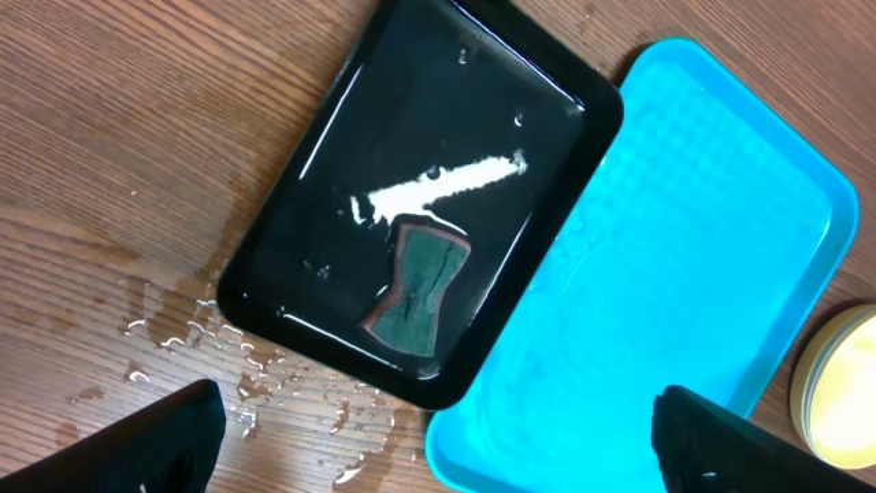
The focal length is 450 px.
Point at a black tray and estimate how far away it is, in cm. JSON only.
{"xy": [375, 278], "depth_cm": 32.9}
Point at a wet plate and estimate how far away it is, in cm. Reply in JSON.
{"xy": [691, 260], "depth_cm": 40.2}
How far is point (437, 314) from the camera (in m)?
0.328
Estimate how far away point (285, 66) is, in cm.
29.5
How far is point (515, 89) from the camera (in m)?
0.332
